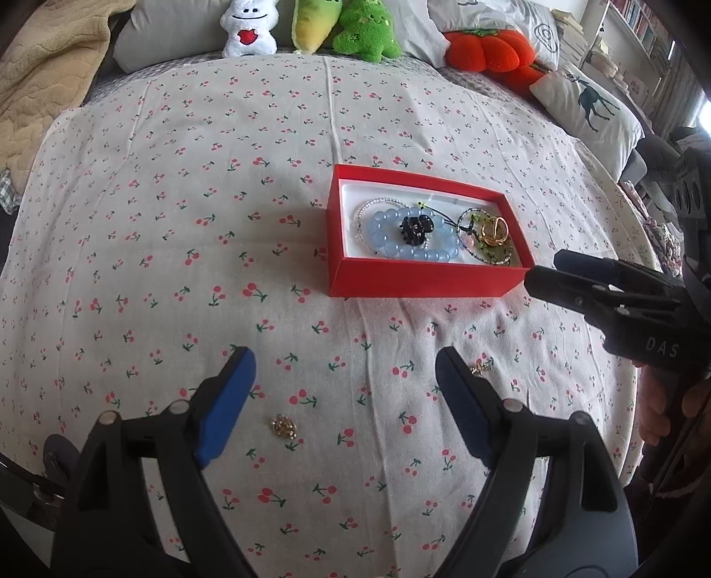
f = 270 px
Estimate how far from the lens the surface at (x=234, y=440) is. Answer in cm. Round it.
15 cm
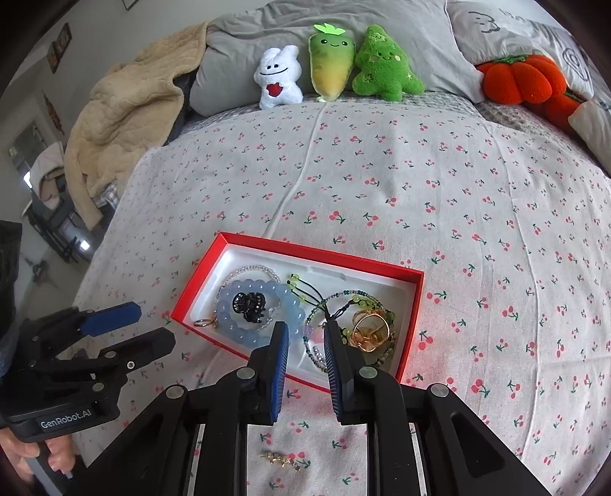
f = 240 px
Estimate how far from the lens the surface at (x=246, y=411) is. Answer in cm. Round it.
6 cm
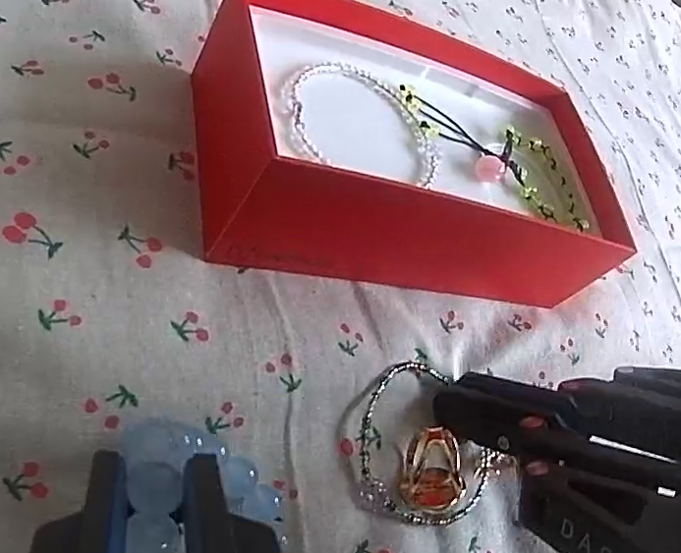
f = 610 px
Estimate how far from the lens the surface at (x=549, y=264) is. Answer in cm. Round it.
24 cm
